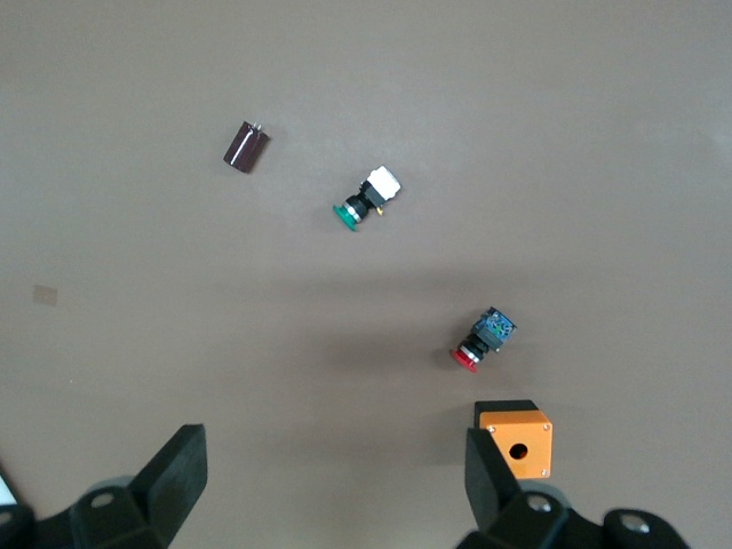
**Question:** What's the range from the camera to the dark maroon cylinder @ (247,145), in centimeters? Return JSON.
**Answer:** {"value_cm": 49.7}

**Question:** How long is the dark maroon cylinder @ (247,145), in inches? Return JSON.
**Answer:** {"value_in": 2.1}

